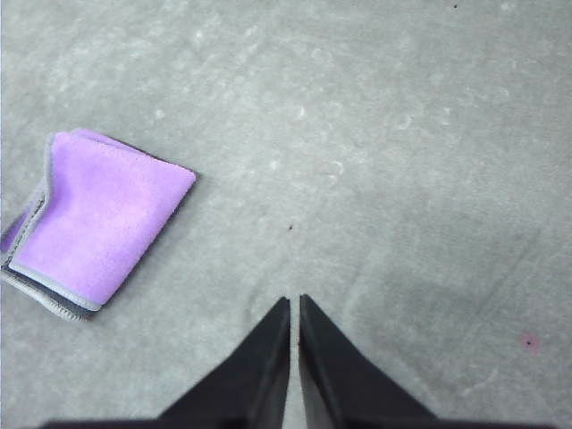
What is the depth value of the spot at (36, 169)? Tell me briefly.
Roughly 14.3 in from the viewpoint.
Which is closer to where the photo was taken from, the spot at (407, 371) or the spot at (552, 27)? Tell me briefly.
The spot at (407, 371) is nearer.
I'm wondering how far the spot at (8, 298) is from the spot at (36, 169). Tell me briefly.
That's roughly 4.7 in.
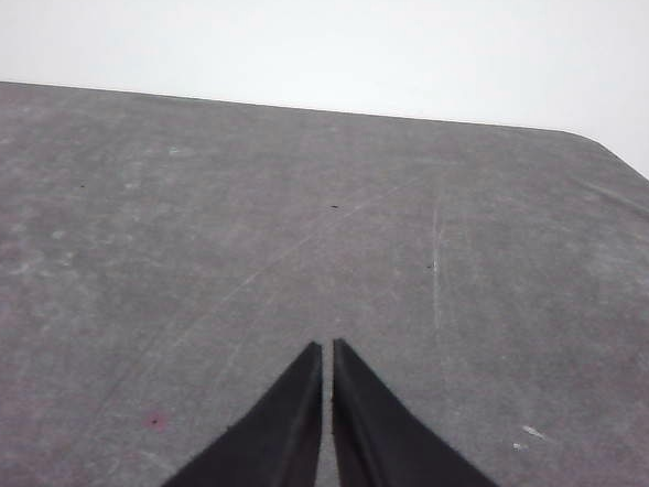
What is the depth value of the spot at (82, 273)? Tell me briefly.
Roughly 13.4 in from the viewpoint.
Which is closer to where the photo was taken from, the spot at (525, 144) or the spot at (370, 162)? Tell me briefly.
The spot at (370, 162) is nearer.
I'm wondering how far the spot at (82, 273) is from the spot at (19, 379). Tell me briefly.
That's roughly 3.7 in.
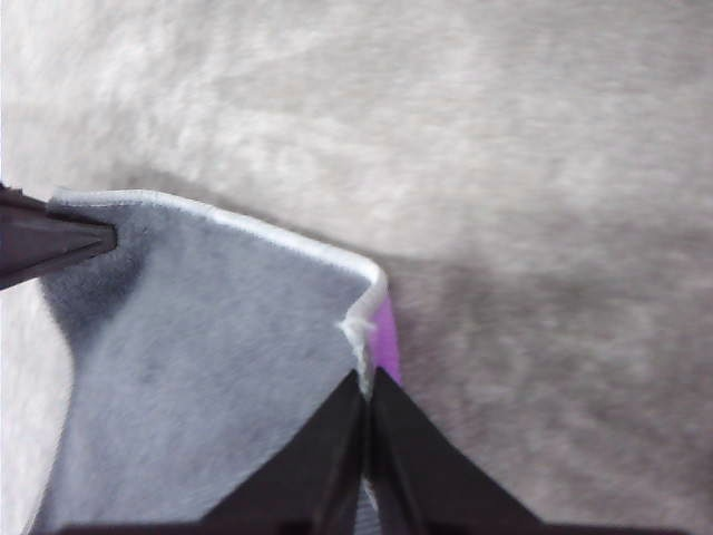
What is the depth value of the spot at (379, 281)? Tell me briefly.
Roughly 5.7 in from the viewpoint.
I'm wondering how far the spot at (447, 140) is from the spot at (480, 140). Tell me briefly.
That's roughly 0.4 in.
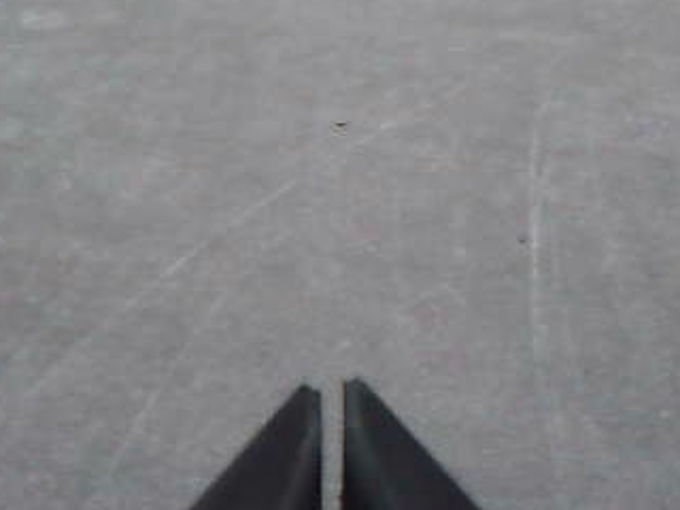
What is the depth value of the spot at (534, 228)? Tell me briefly.
Roughly 15.7 in from the viewpoint.
I'm wondering how far the spot at (494, 411) is from the spot at (534, 228). Tell me briefly.
That's roughly 4.5 in.
